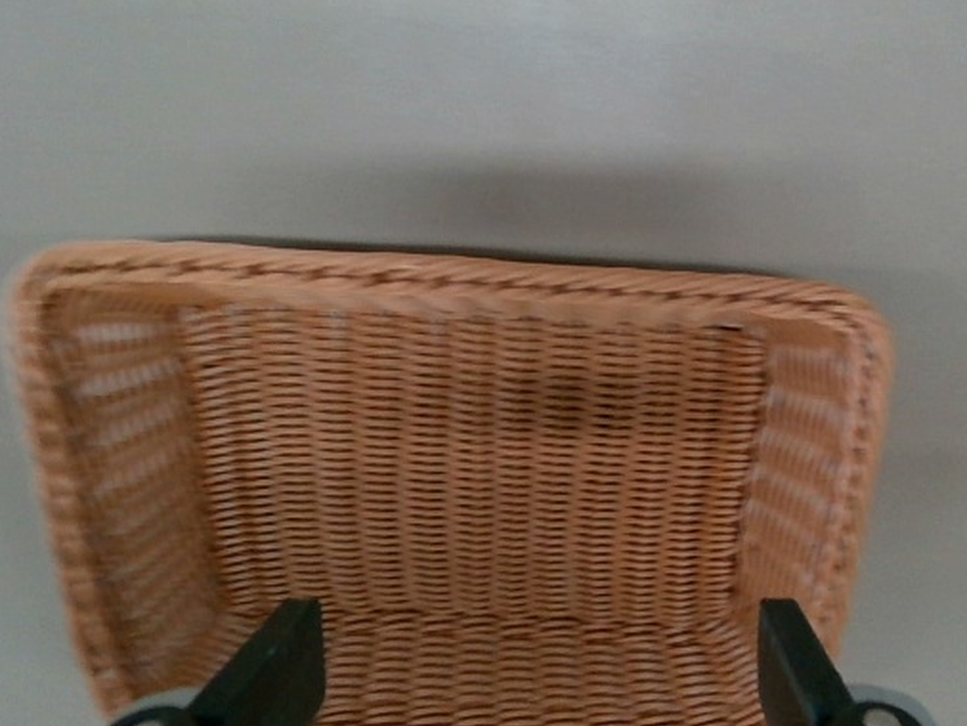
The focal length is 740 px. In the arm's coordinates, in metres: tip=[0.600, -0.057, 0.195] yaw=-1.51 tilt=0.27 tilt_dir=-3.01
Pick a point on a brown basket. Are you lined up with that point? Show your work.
Brown basket: at (537, 478)
Going straight down, the gripper lands at: (556, 326)
Error right in the picture ~ -0.012 m
Error up in the picture ~ -0.080 m
Picture right, in the arm's axes = (cos(yaw), sin(yaw)) = (cos(-1.51), sin(-1.51)) = (0.061, -0.998)
Picture up, in the arm's axes = (-sin(yaw), cos(yaw)) = (0.998, 0.061)
Move = error right * picture right + error up * picture up = -0.012 * (0.061, -0.998) + (-0.080) * (0.998, 0.061) = (-0.081, 0.007) m
New position = tip + move = (0.600, -0.057) + (-0.081, 0.007) = (0.519, -0.050) m
Length of the move = sqrt((-0.081)**2 + 0.007**2) = 0.081 m
Lined up (within 0.02 m)? 0.081 >= 0.02, so no
